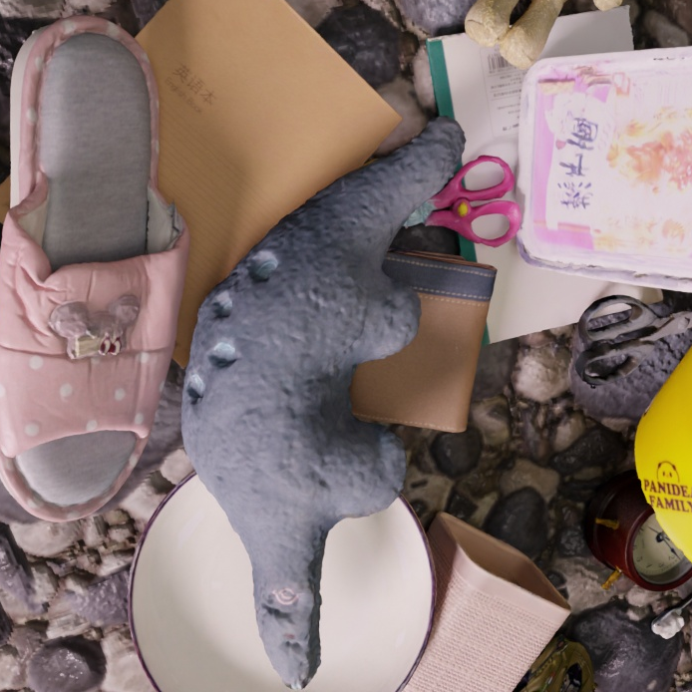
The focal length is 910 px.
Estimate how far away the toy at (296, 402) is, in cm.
54.4
